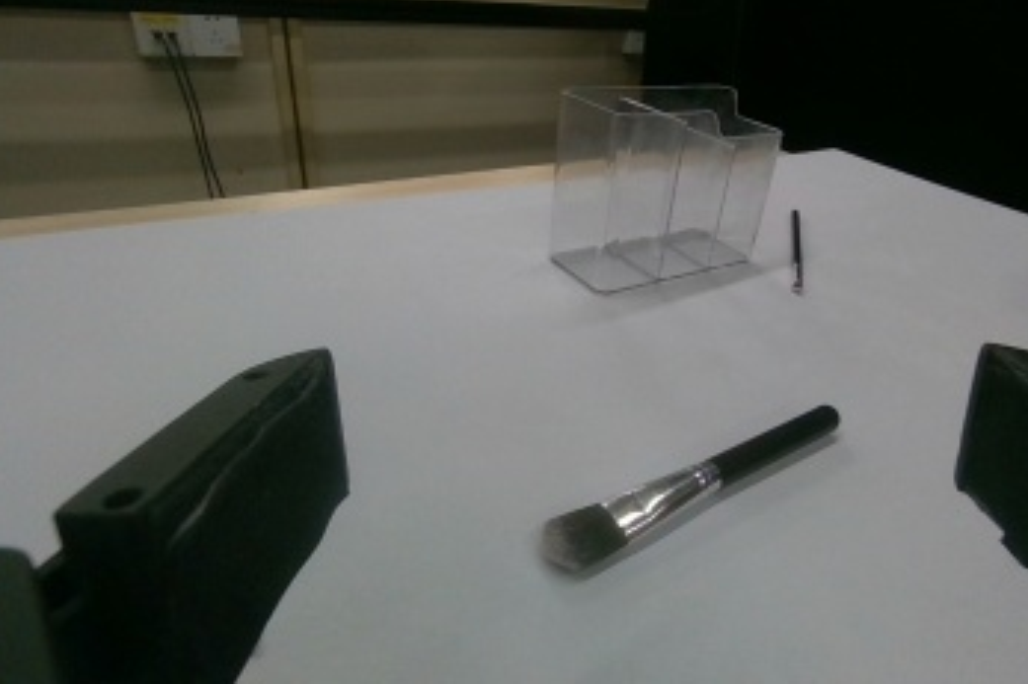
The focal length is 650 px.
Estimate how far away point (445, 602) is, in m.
0.188
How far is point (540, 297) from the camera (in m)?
0.355
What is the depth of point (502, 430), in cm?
25.6
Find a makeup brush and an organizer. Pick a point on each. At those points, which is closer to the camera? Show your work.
Makeup brush: pixel (611, 525), depth: about 20.8 cm
Organizer: pixel (662, 158), depth: about 33.7 cm
Compare the depths: 20.8 < 33.7
Closer to the camera: makeup brush
